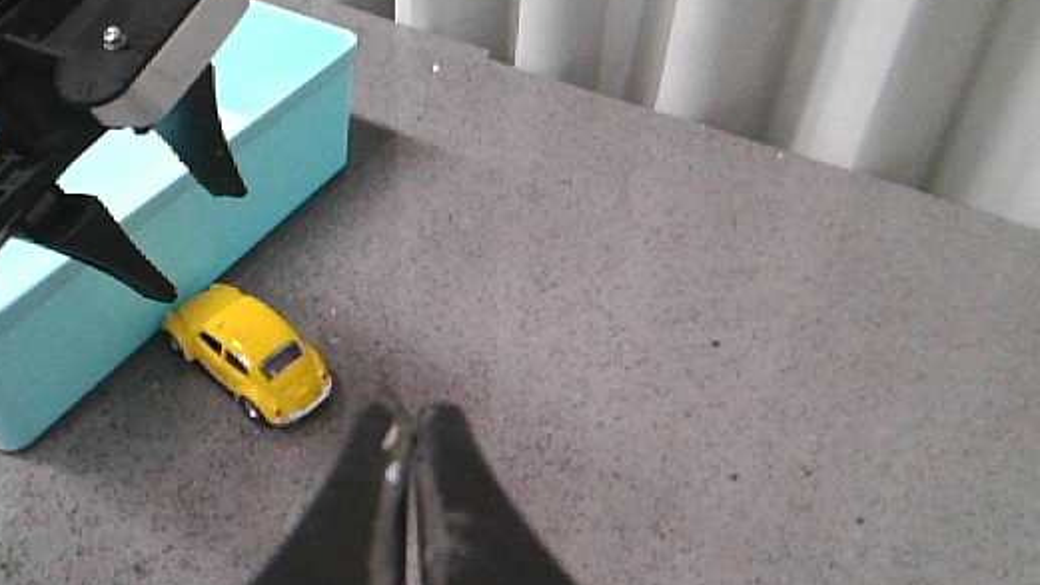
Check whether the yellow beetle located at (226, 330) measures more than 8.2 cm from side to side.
No.
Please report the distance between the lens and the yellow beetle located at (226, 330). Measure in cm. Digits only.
52.5
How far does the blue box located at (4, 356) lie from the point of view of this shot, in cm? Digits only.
46.3
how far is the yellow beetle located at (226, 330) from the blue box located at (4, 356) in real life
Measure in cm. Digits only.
11.1
